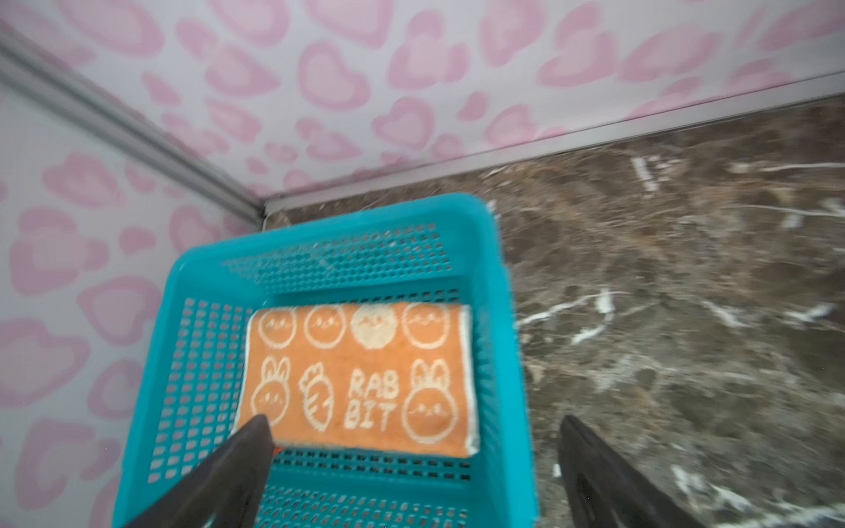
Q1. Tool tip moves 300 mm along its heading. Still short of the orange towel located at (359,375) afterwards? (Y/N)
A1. N

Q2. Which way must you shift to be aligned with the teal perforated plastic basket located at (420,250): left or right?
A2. right

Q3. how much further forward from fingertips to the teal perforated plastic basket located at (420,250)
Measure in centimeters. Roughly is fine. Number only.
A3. 20

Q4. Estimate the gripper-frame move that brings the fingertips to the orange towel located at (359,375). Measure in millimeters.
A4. left: 48, down: 135 and forward: 155

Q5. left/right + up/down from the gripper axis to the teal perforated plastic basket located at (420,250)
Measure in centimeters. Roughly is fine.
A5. right: 1 and down: 3

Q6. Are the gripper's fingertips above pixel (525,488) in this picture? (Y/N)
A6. Y

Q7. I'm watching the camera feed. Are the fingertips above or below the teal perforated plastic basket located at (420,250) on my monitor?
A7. below

